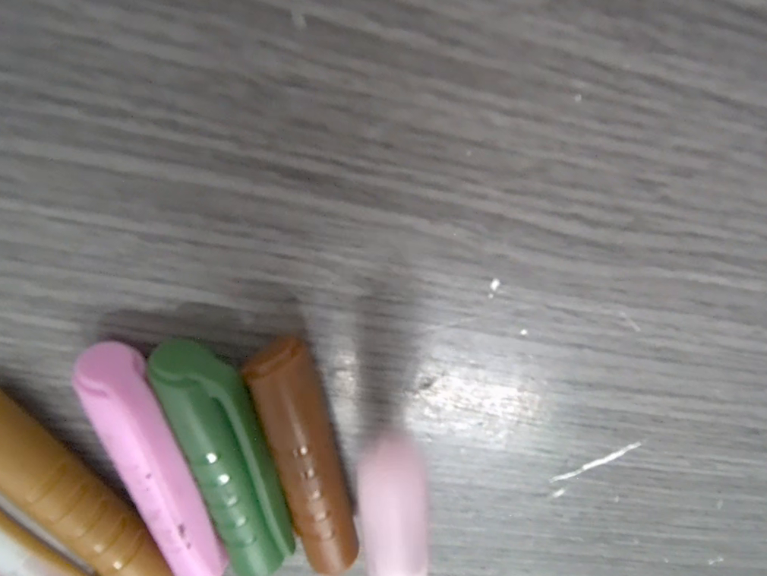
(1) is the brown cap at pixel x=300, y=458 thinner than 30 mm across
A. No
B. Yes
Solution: B
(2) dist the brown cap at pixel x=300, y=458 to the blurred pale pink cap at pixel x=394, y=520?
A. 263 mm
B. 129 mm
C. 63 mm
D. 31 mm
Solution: D
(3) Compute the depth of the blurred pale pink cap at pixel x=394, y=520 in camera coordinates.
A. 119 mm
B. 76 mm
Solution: A
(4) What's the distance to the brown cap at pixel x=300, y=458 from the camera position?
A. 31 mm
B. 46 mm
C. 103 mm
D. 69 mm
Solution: C
